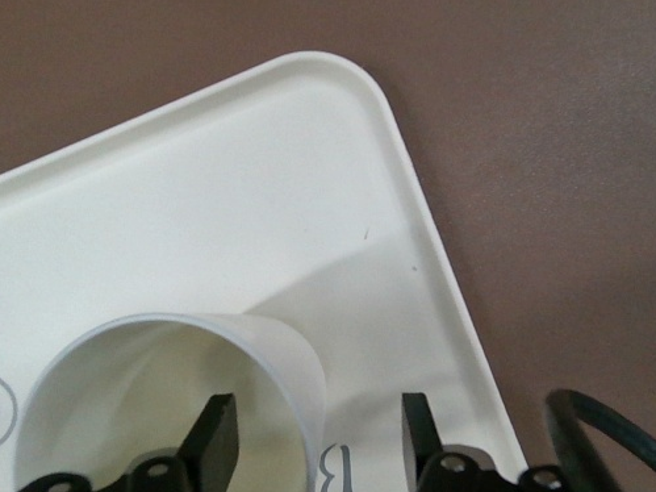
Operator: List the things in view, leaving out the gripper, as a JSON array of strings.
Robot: ["white cup", "white tray", "brown surface", "black cable"]
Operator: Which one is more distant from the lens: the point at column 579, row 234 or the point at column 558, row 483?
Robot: point at column 579, row 234
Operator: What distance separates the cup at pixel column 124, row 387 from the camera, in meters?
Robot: 0.17
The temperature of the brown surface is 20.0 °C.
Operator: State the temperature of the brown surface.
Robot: 20.0 °C
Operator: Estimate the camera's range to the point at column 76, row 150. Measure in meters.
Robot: 0.21
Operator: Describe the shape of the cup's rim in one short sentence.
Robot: The cup's rim is round.
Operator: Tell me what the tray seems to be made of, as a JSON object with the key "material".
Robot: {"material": "plastic"}
